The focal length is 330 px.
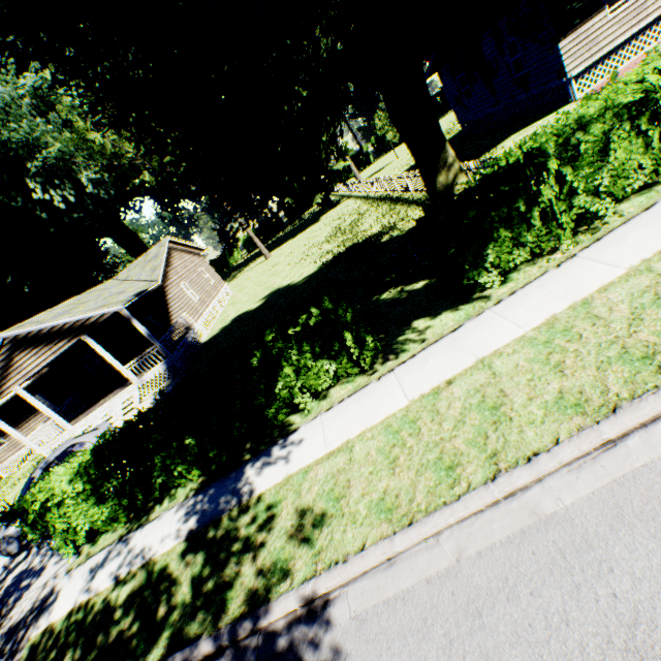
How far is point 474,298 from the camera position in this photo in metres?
7.20

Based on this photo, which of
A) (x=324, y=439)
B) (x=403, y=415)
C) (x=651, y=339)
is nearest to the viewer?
(x=651, y=339)

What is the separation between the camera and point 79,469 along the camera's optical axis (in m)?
7.54

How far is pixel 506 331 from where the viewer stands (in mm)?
5703

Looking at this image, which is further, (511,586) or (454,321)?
(454,321)

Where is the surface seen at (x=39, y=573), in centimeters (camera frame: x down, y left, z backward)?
(679, 812, -923)

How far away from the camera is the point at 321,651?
3.66m

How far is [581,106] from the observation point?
6.56m

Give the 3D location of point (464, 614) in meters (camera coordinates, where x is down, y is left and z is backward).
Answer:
(2.74, -1.29, -3.19)

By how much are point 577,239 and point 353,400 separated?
5.60 m

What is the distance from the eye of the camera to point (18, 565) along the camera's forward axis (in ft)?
34.8

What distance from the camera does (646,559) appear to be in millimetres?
2775

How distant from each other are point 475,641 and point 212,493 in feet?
18.7

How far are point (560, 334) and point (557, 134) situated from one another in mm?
3788

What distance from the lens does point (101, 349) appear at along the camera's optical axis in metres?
17.1

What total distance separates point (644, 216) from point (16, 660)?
14.7 m

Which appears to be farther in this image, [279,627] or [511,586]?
[279,627]

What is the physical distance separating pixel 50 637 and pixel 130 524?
222cm

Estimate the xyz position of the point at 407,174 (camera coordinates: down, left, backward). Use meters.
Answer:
(-8.40, -4.13, -17.75)

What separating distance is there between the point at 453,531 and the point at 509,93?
70.8 feet

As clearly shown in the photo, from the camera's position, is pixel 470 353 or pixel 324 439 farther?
pixel 324 439

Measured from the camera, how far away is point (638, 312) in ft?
14.7

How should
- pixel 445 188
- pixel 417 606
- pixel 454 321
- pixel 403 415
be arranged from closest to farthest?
1. pixel 417 606
2. pixel 403 415
3. pixel 454 321
4. pixel 445 188
